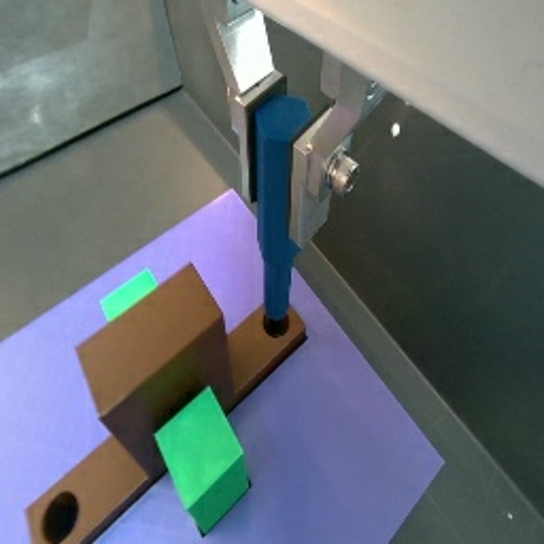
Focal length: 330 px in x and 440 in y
How long would a straight line from the surface at (260, 162) to the surface at (417, 358) be?

About 21.7 cm.

Is it the surface at (185, 500) or the surface at (417, 358) that's farther from the camera?

The surface at (417, 358).

From where this photo was taken, how far away is the surface at (457, 381)?

About 25.7 cm.

